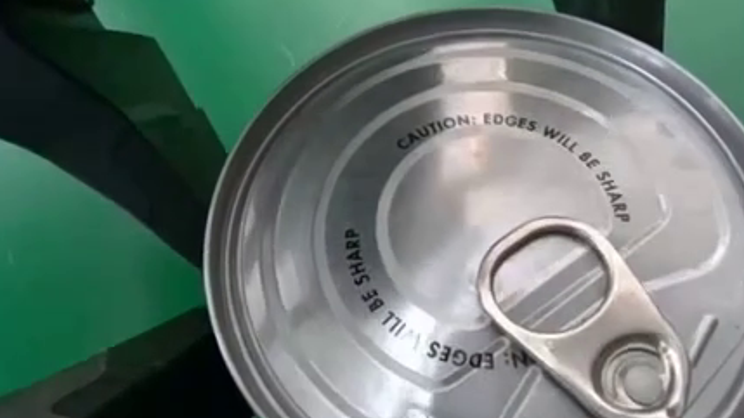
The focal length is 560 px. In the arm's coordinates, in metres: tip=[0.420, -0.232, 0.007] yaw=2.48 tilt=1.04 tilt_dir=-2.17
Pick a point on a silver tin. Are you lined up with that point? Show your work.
Silver tin: at (481, 120)
Spot straight below the gripper: (490, 304)
Error right in the picture ≈ 0.001 m
Error up in the picture ≈ 0.018 m
Picture right, in the arm's axes = (cos(yaw), sin(yaw)) = (cos(2.48), sin(2.48)) = (-0.789, 0.614)
Picture up, in the arm's axes = (-sin(yaw), cos(yaw)) = (-0.614, -0.789)
Move = error right × picture right + error up × picture up = 0.001 × (-0.789, 0.614) + 0.018 × (-0.614, -0.789) = (-0.012, -0.014) m
Goal = tip + move = (0.420, -0.232) + (-0.012, -0.014) = (0.408, -0.246) m
Length of the move = √((-0.012)² + (-0.014)²) = 0.018 m
Lined up (within 0.02 m)? 0.018 < 0.02, so yes
